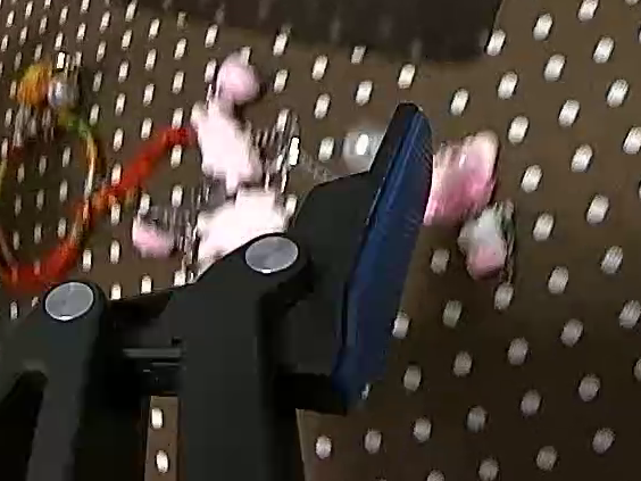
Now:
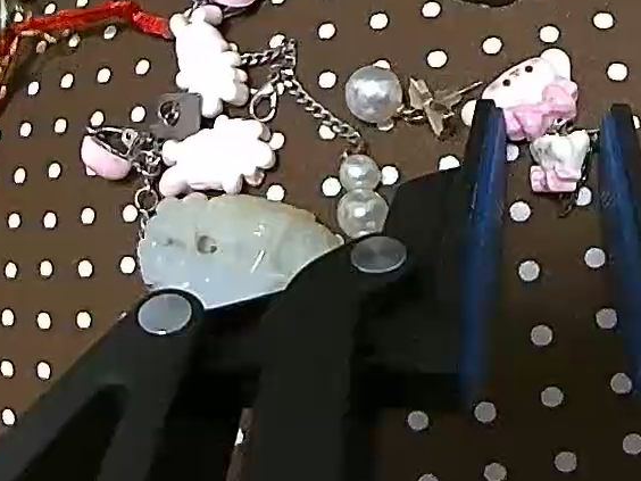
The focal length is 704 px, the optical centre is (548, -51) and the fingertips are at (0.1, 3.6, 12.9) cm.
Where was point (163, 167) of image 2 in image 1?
[199, 238]
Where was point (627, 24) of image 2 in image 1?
[576, 65]
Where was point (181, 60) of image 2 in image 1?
[203, 146]
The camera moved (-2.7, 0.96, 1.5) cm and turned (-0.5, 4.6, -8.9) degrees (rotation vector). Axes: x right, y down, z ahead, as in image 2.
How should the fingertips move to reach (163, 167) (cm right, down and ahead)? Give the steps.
In image 1: (199, 238)
Lens distortion: too large to triangulate
Depth by eye ≈ 12.7 cm
Right of the camera ≈ -8.1 cm
Down from the camera ≈ 4.6 cm
Offset = (right, down, depth) - fingertips = (-8.1, 4.6, 12.7) - (0.1, 3.6, 12.9) = (-8.2, 1.0, -0.2) cm
Would the fingertips close on that exact spot? no
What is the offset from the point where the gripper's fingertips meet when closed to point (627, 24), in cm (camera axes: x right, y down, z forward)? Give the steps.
In image 1: (576, 65)
Lens distortion: small
With the camera's turn undone = (576, 65) rotated by (0.5, -4.6, 8.9) degrees = (502, 57)
Disparity in x = 502 - 627 = -125 px
Pixels from centre = 502 - 548 = -46 px
Depth = (focal length * move right - pixels from centre * move ahead) / disparity = (704 * (-2.7) - (-46) * 1.5) / (-125) = (-1900.8 - (-69)) / (-125) = -1831.8 / (-125) = 14.7 cm
Right of the camera = (x - centre x) * depth / focal length = (627 - 548) * 14.7 / 704 = 1.6 cm
Down from the camera = (y - centre y) * depth / focal length = (24 - (-51)) * 14.7 / 704 = 1.6 cm
Offset = (right, down, depth) - fingertips = (1.6, 1.6, 14.7) - (0.1, 3.6, 12.9) = (1.5, -2.0, 1.8) cm
Would the fingertips close on that exact spot? no
